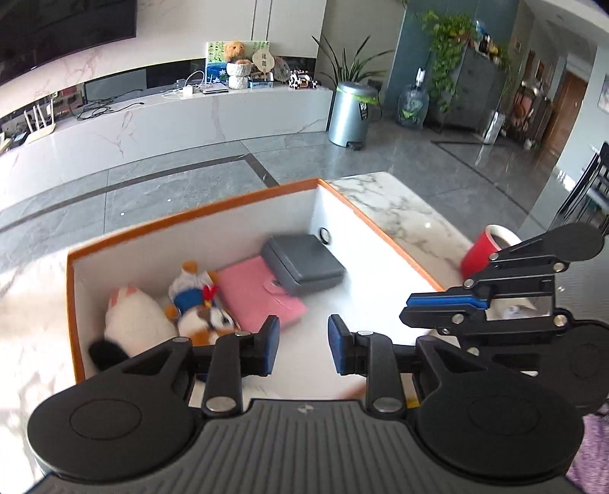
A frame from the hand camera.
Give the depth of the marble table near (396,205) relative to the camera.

About 53.3 cm.

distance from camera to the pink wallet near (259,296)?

Depth: 31.4 cm.

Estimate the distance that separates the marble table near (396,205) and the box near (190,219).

Just about 40.3 cm.

